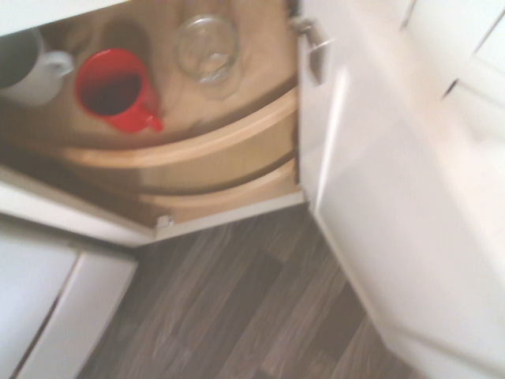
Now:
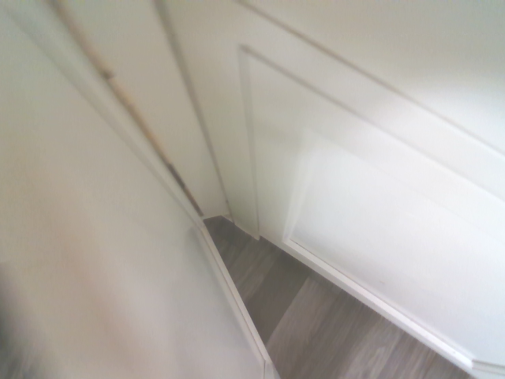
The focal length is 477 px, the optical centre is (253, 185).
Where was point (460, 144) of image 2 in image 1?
out of view
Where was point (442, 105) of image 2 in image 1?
out of view
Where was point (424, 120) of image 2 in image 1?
out of view
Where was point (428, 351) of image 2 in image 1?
out of view
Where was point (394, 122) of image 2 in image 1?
out of view
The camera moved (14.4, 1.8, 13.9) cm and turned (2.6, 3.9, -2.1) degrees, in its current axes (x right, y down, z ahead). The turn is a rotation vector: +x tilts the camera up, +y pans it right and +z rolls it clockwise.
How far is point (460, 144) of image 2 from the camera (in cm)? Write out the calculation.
In image 1: out of view, so can't triangulate
Estimated depth ~ 22.9 cm
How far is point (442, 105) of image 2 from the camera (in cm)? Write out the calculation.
In image 1: out of view, so can't triangulate
Estimated depth ~ 21.0 cm
